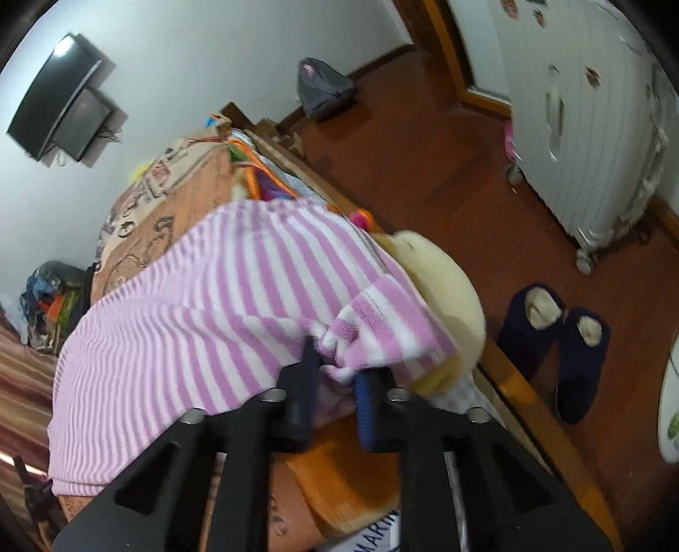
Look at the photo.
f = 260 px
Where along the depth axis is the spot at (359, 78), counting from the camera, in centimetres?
142.6 centimetres.
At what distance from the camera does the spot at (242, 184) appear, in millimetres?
280 millimetres.
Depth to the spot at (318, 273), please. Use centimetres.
14.9 centimetres.
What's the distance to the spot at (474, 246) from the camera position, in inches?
24.1 inches.
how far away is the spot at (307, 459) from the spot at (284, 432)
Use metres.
0.056 metres.
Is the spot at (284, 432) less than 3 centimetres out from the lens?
No.
